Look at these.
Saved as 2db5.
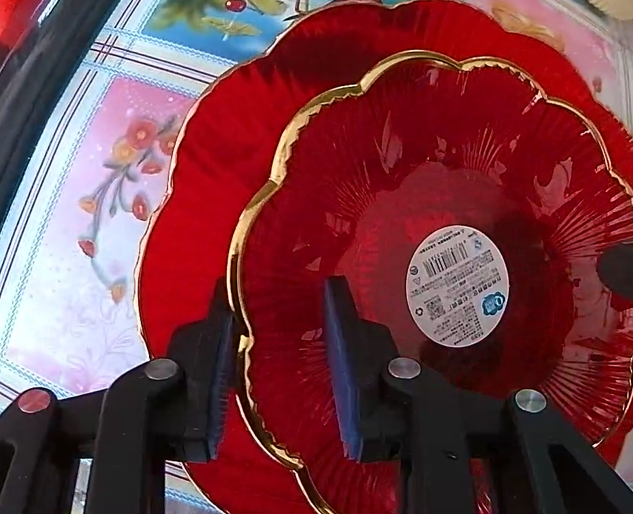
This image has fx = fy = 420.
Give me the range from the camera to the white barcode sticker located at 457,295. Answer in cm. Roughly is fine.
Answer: 14cm
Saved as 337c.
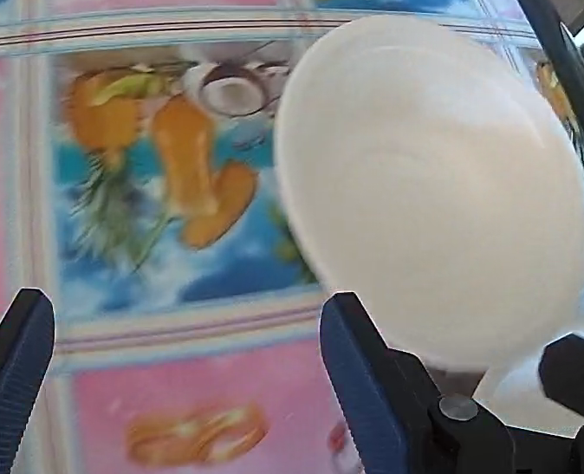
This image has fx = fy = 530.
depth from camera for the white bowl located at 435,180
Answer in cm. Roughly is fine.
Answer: 26cm
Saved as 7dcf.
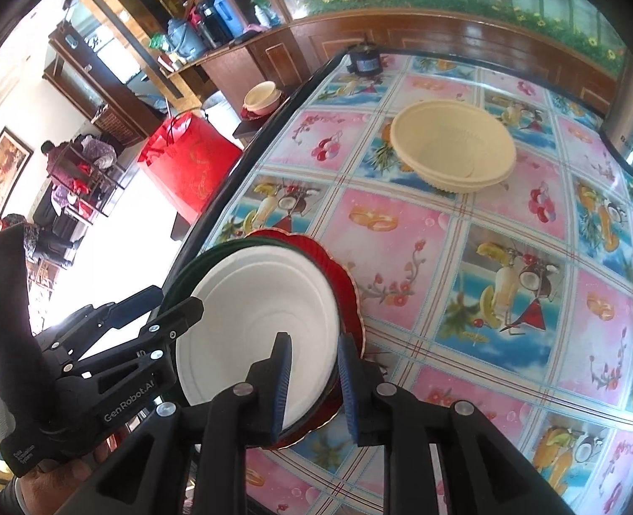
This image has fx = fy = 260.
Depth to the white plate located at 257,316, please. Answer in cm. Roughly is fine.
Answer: 22cm
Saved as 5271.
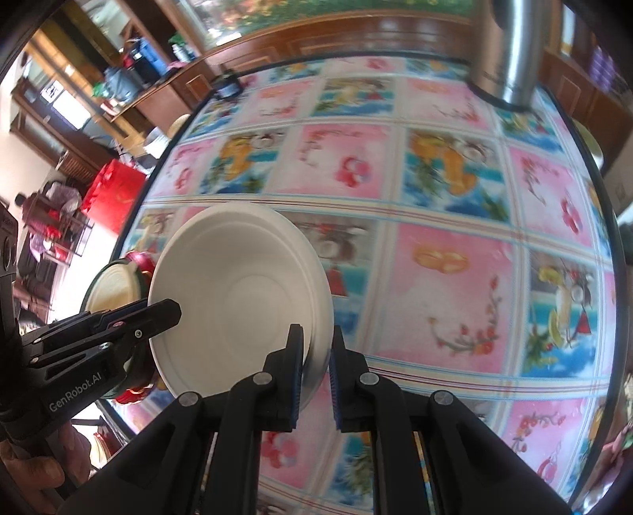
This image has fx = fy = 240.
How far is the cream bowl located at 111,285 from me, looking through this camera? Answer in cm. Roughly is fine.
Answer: 23cm
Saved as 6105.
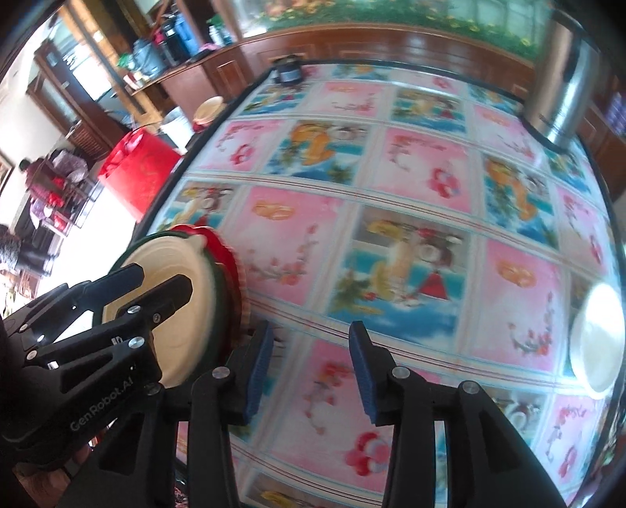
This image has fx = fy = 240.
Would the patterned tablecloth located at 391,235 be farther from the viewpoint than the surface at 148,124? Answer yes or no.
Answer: no
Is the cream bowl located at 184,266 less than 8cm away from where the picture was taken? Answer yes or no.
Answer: no
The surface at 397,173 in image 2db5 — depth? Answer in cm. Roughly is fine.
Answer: 14cm
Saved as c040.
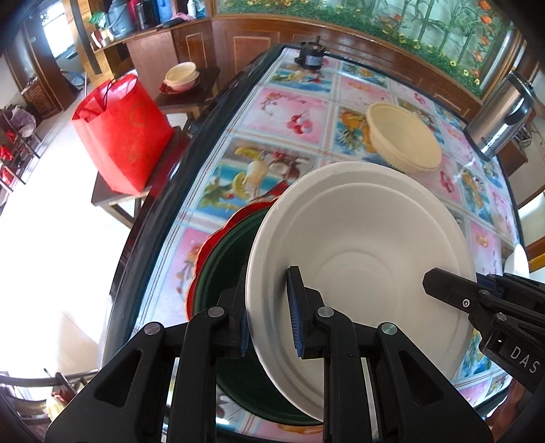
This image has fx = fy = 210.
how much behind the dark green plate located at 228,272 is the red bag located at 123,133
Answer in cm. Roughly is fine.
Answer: 22cm
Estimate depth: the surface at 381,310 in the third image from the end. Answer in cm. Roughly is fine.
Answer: 20cm
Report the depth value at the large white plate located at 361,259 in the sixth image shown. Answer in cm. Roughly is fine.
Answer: 15cm
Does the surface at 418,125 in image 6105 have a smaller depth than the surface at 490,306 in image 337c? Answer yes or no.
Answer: no
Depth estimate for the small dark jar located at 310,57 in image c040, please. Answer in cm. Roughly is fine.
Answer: 35cm
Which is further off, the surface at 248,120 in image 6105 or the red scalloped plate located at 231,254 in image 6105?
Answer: the surface at 248,120 in image 6105
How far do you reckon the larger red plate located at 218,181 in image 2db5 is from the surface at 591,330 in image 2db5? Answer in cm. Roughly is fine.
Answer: 15cm
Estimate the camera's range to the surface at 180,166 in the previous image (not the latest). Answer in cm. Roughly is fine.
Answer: 36cm
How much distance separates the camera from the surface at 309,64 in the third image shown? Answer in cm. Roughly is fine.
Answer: 113cm
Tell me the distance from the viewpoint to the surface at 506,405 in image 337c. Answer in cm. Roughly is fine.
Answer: 23cm
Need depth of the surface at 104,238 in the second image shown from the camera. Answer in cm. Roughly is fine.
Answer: 20cm
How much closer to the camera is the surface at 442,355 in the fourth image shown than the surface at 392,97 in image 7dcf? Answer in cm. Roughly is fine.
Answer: 17cm
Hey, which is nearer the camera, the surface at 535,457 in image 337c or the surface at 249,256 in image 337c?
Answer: the surface at 535,457 in image 337c
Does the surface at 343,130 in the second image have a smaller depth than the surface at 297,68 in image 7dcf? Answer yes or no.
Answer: yes
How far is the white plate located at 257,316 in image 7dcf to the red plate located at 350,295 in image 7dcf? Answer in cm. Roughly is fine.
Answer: 9cm
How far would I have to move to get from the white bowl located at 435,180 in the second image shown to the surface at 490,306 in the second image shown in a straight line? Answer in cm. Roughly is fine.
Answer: 7cm
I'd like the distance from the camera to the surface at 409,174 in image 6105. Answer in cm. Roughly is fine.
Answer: 26cm
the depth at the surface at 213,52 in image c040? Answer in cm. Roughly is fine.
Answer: 97cm
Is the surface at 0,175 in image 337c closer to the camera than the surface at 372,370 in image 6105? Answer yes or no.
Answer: no
